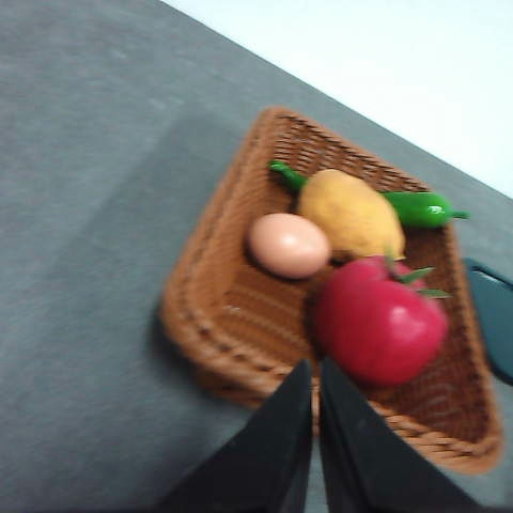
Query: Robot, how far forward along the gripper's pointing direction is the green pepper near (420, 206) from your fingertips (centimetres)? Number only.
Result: 30.2
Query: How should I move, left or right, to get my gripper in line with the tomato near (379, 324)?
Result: right
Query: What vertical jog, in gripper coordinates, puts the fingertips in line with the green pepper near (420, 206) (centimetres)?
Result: 3.5 down
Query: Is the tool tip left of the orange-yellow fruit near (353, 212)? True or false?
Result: True.
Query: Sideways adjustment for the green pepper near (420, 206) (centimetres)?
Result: 8.9 to the right
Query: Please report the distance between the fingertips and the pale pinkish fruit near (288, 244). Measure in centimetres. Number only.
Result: 20.7
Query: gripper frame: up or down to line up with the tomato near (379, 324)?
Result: down
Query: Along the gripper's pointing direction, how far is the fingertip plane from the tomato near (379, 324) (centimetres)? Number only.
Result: 13.2
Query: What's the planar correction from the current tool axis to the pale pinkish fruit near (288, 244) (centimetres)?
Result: 2.0 to the left and 3.5 down
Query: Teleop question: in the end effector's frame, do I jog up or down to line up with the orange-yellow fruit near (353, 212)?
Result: down
